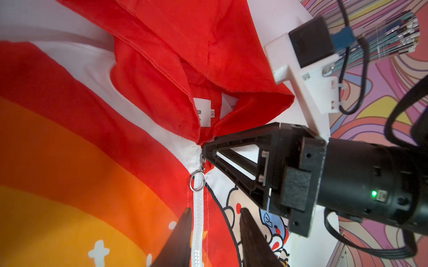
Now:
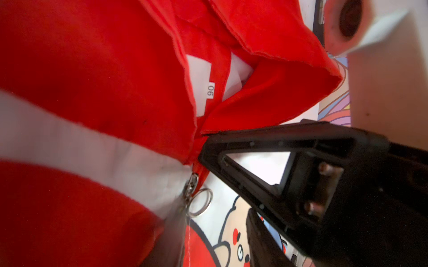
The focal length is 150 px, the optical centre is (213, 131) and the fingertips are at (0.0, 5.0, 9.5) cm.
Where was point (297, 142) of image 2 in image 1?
[248, 139]
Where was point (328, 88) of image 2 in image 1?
[286, 103]
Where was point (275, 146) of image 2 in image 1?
[239, 143]
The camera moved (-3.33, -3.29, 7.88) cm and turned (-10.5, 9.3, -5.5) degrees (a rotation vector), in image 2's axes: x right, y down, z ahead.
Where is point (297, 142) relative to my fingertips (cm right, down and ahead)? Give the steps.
Same point in image 1: (248, 139)
Lens distortion: small
Corrected for the turn = (248, 139) rotated by (10.5, -9.3, 5.5) degrees = (224, 114)
Parallax in x = 224 - 297 = -73 px
Pixels from centre = 224 - 213 = 11 px
Depth = (focal length * move right - pixels from centre * move ahead) / parallax = (150 * (-3.33) - 11 * 7.88) / (-73) = (-499.5 - 86.68) / (-73) = -586.18 / (-73) = 8.0 cm
Right of the camera = (x - centre x) * depth / focal length = (297 - 213) * 8.0 / 150 = 4.5 cm
Down from the camera = (y - centre y) * depth / focal length = (142 - 131) * 8.0 / 150 = 0.6 cm
Offset = (right, down, depth) - fingertips = (4.5, 0.6, 8.0) - (0.0, 5.0, 9.5) = (4.5, -4.4, -1.5) cm
Would closing now pinch that exact spot? no
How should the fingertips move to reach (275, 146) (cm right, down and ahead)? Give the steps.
Same point in image 1: (239, 143)
Lens distortion: small
Corrected for the turn = (239, 143) rotated by (10.5, -9.3, 5.5) degrees = (214, 117)
Parallax in x = 214 - 275 = -61 px
Pixels from centre = 214 - 213 = 1 px
Depth = (focal length * move right - pixels from centre * move ahead) / parallax = (150 * (-3.33) - 1 * 7.88) / (-61) = (-499.5 - 7.88) / (-61) = -507.38 / (-61) = 8.3 cm
Right of the camera = (x - centre x) * depth / focal length = (275 - 213) * 8.3 / 150 = 3.4 cm
Down from the camera = (y - centre y) * depth / focal length = (146 - 131) * 8.3 / 150 = 0.8 cm
Offset = (right, down, depth) - fingertips = (3.4, 0.8, 8.3) - (0.0, 5.0, 9.5) = (3.4, -4.2, -1.2) cm
Would closing now pinch that exact spot? no
